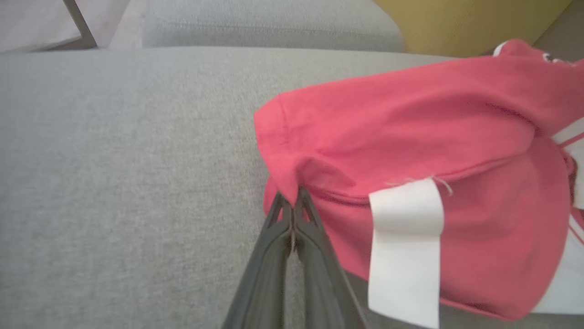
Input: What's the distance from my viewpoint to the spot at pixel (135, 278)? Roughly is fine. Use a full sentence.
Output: The z-distance from the camera to the spot at pixel (135, 278) is 10 cm.
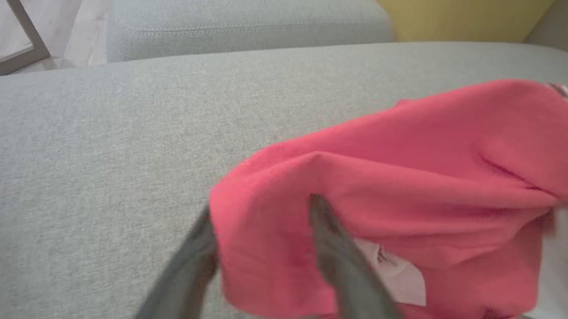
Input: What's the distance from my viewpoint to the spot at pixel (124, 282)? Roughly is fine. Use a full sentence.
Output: The z-distance from the camera to the spot at pixel (124, 282) is 12 cm.
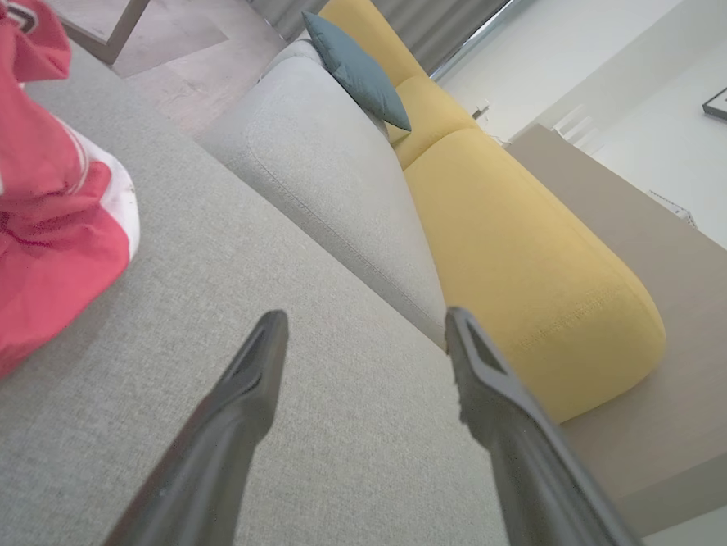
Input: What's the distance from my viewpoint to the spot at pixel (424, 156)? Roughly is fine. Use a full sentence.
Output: The z-distance from the camera to the spot at pixel (424, 156) is 164 cm.
